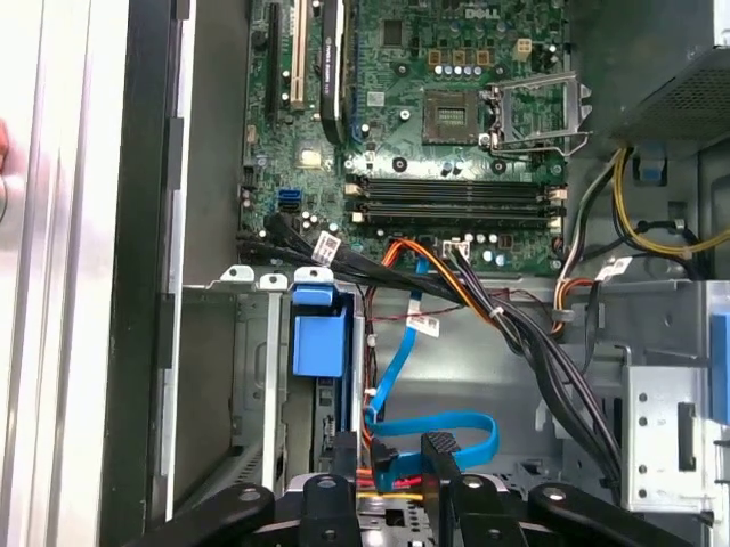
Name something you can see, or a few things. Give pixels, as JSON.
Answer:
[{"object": "blue flat cable", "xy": [439, 423]}]

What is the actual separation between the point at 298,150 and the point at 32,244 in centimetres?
23.4

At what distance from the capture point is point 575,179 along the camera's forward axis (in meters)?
0.35

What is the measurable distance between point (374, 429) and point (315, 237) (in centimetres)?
15.5

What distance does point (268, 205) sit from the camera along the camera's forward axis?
1.128ft

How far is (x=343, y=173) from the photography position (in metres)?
0.35

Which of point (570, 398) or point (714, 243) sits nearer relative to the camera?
point (570, 398)

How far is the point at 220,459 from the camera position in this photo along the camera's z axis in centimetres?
31.0

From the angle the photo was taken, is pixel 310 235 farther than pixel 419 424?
Yes

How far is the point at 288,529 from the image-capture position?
10.2cm

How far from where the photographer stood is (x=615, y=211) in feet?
1.04

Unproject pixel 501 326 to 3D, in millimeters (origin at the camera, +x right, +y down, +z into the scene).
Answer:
(86, 29, 278)

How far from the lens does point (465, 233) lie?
33.7 cm

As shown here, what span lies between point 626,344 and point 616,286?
33 mm

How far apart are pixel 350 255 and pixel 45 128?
11.78 inches

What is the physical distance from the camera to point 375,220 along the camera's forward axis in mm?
326

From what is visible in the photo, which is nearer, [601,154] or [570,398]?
[570,398]

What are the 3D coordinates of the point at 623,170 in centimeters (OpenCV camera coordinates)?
(18.7, -7.8, 32.1)
